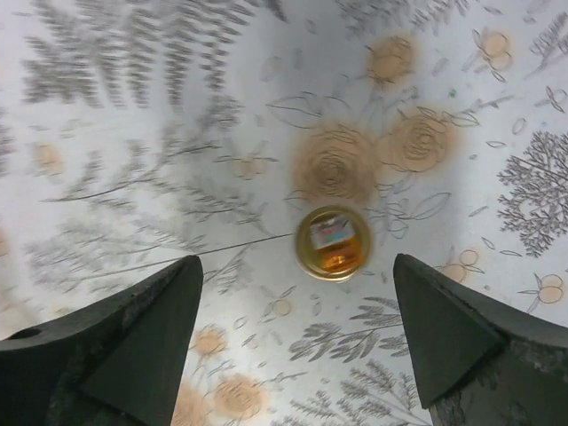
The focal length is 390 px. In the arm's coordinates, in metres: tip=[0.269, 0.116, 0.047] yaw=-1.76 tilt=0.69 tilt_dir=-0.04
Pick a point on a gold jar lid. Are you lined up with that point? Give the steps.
Gold jar lid: pixel (310, 255)
Spot straight below the gripper: (309, 236)
Offset right in the image ≈ 0.001 m
Offset up in the image ≈ -0.010 m
Image right, in the arm's axes = (cos(yaw), sin(yaw)) = (cos(-1.76), sin(-1.76)) = (-0.188, -0.982)
Image up, in the arm's axes = (-sin(yaw), cos(yaw)) = (0.982, -0.188)
Move = offset right × image right + offset up × image up = 0.001 × (-0.188, -0.982) + (-0.010) × (0.982, -0.188) = (-0.010, 0.001) m
New position = tip + move = (0.269, 0.116) + (-0.010, 0.001) = (0.259, 0.117) m
Distance to move = √((-0.010)² + 0.001²) = 0.010 m
Lined up (within 0.02 m)? 0.010 < 0.02, so yes
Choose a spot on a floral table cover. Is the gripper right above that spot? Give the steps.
Floral table cover: pixel (145, 126)
Spot straight below the gripper: (309, 236)
Offset right in the image ≈ -0.083 m
Offset up in the image ≈ 0.055 m
Image right, in the arm's axes = (cos(yaw), sin(yaw)) = (cos(-1.76), sin(-1.76)) = (-0.188, -0.982)
Image up, in the arm's axes = (-sin(yaw), cos(yaw)) = (0.982, -0.188)
Move = offset right × image right + offset up × image up = -0.083 × (-0.188, -0.982) + 0.055 × (0.982, -0.188) = (0.070, 0.071) m
New position = tip + move = (0.269, 0.116) + (0.070, 0.071) = (0.339, 0.187) m
Distance to move = √(0.070² + 0.071²) = 0.100 m
Lined up (within 0.02 m)? 0.100 ≥ 0.02, so no
